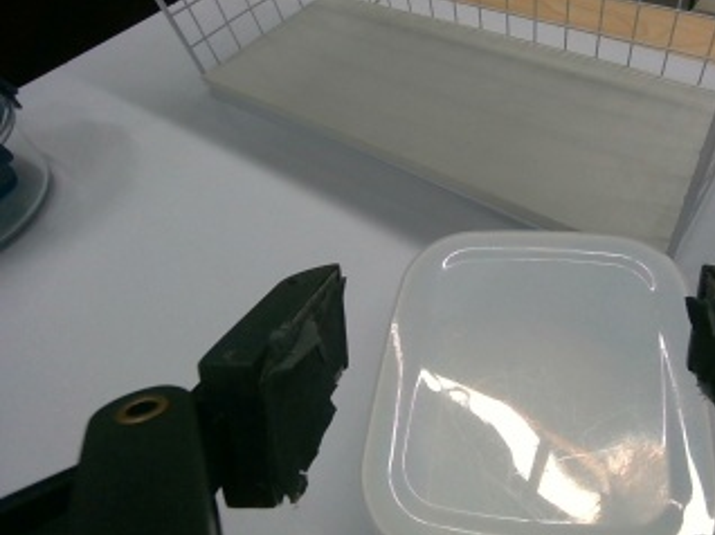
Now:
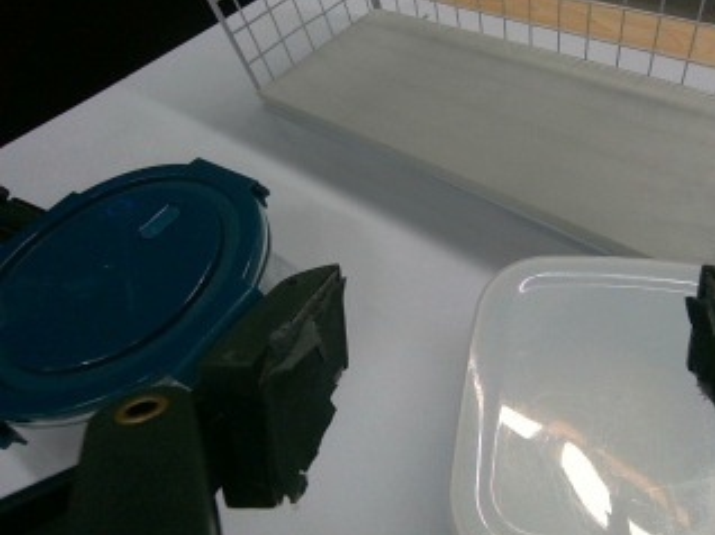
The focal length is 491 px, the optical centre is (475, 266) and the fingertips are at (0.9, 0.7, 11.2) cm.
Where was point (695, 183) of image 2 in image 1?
[637, 162]
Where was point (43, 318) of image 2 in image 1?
out of view
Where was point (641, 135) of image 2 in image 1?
[585, 116]
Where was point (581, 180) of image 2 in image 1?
[523, 161]
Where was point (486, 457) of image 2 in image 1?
[401, 428]
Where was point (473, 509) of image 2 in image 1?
[384, 482]
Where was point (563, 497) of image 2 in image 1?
[474, 469]
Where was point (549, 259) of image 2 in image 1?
[478, 234]
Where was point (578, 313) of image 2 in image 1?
[503, 287]
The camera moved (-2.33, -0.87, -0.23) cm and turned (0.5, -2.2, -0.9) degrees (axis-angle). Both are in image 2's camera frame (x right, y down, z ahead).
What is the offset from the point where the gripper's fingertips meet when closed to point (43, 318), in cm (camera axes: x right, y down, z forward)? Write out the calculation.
In image 1: out of view, so can't triangulate
Estimated depth ≈ 21.9 cm
Right of the camera ≈ -19.5 cm
Down from the camera ≈ 2.3 cm
Offset = (right, down, depth) - fingertips = (-19.5, 2.3, 21.9) - (0.9, 0.7, 11.2) = (-20.4, 1.6, 10.7) cm
Would the fingertips close on that exact spot? no
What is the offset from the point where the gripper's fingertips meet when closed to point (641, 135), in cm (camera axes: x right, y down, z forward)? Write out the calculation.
In image 1: (585, 116)
Lens distortion: small
Without the rotation = (585, 116) rotated by (-0.5, 2.2, 0.9) degrees = (607, 121)
Disparity in x = 607 - 641 = -34 px
Pixels from centre = 607 - 475 = 132 px
Depth = (focal length * move right - pixels from centre * move ahead) / disparity = (491 * (-2.33) - 132 * (-0.23)) / (-34) = (-1144.03 - (-30.36)) / (-34) = -1113.67 / (-34) = 32.8 cm
Right of the camera = (x - centre x) * depth / focal length = (641 - 475) * 32.8 / 491 = 11.1 cm
Down from the camera = (y - centre y) * depth / focal length = (135 - 266) * 32.8 / 491 = -8.8 cm
Offset = (right, down, depth) - fingertips = (11.1, -8.8, 32.8) - (0.9, 0.7, 11.2) = (10.2, -9.5, 21.6) cm
Would the fingertips close on that exact spot? no
